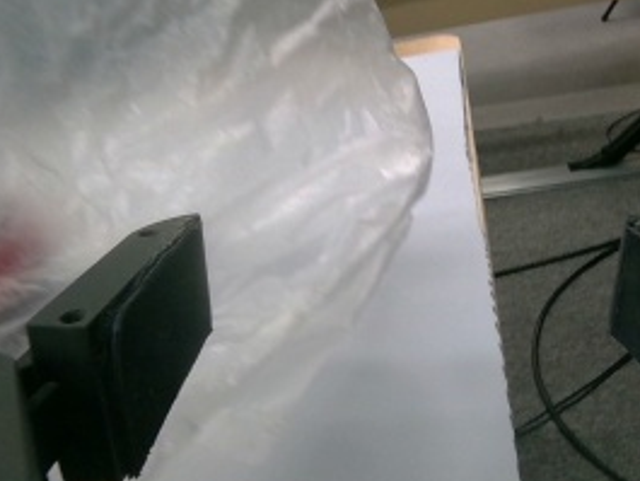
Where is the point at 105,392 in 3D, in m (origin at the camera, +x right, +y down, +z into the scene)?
(-0.028, 0.020, 0.074)

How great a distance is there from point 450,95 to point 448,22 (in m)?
1.326

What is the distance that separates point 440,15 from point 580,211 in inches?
28.09

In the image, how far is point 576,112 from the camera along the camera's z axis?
1.587 metres

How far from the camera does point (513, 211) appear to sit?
132.0cm

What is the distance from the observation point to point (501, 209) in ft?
4.400

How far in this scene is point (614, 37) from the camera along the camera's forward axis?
190.8cm

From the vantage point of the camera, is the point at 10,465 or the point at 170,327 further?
the point at 170,327

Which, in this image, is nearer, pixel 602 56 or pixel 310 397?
pixel 310 397

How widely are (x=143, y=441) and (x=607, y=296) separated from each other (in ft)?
3.779

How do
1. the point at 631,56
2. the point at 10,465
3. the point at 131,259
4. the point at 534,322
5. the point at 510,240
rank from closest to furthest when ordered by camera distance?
the point at 10,465, the point at 131,259, the point at 534,322, the point at 510,240, the point at 631,56

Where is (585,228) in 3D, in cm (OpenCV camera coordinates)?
(63.6, -2.9, 119.2)

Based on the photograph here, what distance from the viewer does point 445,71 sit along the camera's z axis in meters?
0.380

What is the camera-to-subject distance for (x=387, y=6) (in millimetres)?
1516

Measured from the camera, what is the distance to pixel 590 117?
1538 mm

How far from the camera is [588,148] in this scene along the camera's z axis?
1.423 metres

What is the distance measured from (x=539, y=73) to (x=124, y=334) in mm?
2073

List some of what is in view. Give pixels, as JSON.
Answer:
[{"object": "bag", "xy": [170, 143]}]
